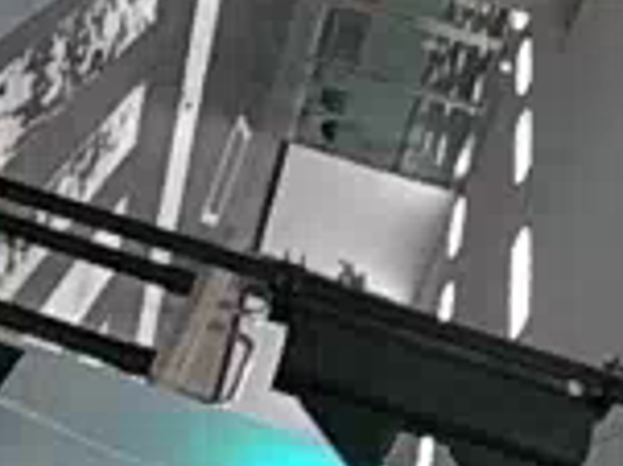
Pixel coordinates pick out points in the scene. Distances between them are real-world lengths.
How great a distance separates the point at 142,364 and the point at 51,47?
1567 mm

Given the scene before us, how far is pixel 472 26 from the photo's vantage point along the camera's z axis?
34.252 feet

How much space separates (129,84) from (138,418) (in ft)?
6.992

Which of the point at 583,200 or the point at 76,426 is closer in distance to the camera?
the point at 76,426

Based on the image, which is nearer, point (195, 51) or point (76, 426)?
point (76, 426)

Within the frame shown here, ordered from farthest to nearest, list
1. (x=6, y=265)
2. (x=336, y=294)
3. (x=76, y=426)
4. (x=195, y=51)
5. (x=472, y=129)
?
(x=472, y=129) → (x=195, y=51) → (x=6, y=265) → (x=76, y=426) → (x=336, y=294)

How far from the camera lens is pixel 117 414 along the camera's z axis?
2684 millimetres

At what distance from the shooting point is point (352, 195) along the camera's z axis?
1117.1cm

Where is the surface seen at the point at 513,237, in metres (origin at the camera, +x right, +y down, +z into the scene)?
(1.780, 0.036, 8.199)

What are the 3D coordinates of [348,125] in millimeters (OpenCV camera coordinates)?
(419, -1298, 10938)

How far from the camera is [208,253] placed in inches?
80.90

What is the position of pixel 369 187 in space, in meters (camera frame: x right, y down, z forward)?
(0.679, -0.559, 11.153)

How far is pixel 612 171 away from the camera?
5975mm

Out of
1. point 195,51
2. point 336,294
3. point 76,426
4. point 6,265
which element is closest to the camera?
point 336,294

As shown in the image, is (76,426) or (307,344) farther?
(76,426)

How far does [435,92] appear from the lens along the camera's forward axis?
10720 millimetres

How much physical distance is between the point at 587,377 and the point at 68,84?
2.323 m

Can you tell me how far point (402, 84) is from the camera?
10700mm

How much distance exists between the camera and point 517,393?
6.757 feet

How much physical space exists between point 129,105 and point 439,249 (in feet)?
23.746

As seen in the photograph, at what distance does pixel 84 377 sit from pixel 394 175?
28.192 feet

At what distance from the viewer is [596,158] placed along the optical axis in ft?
21.086

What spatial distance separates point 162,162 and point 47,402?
126.98 inches
